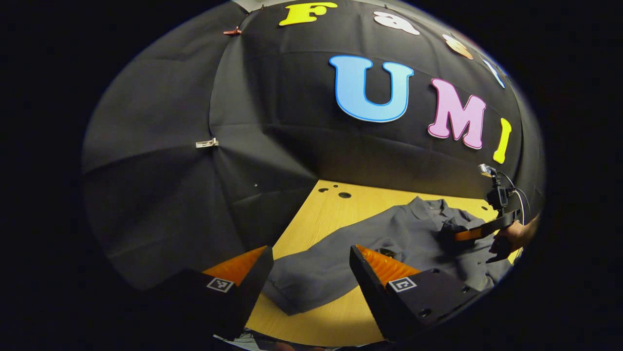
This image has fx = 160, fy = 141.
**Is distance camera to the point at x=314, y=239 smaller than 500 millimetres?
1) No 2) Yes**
2)

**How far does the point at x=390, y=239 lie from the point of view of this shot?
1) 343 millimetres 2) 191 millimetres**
1)

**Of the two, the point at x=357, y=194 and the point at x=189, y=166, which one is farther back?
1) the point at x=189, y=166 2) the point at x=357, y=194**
2)

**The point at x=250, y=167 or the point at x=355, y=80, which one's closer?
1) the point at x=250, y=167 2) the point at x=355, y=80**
2)

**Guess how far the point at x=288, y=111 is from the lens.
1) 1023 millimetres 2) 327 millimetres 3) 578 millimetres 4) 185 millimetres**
3)

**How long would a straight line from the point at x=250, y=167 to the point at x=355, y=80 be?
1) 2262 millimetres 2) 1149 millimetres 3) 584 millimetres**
3)

